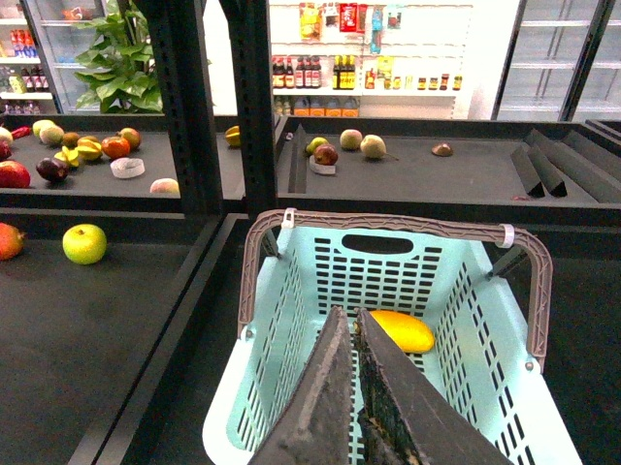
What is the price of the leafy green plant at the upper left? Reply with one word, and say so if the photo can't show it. Unknown
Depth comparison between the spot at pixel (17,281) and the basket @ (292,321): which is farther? the spot at pixel (17,281)
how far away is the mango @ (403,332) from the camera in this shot 59.1 cm
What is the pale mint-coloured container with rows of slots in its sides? It is a shopping basket.
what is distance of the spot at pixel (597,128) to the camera 141.3 cm
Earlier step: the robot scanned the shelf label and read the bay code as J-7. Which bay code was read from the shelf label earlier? The bay code read from the shelf label was J-7.
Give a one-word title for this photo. Supermarket
